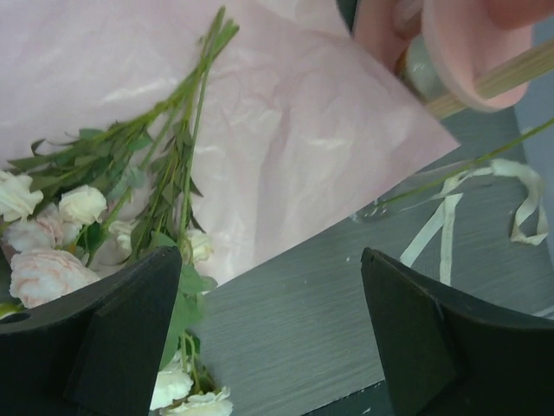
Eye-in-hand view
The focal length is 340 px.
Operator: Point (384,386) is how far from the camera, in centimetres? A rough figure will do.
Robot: 51 centimetres.
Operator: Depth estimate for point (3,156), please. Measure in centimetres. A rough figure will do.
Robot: 37 centimetres or so.
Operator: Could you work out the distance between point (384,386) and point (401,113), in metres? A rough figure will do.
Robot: 0.41 metres
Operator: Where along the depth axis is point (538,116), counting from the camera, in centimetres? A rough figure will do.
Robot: That's 75 centimetres.
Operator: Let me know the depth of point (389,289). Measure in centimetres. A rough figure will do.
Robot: Maybe 11 centimetres.
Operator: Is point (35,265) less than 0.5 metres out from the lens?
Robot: Yes
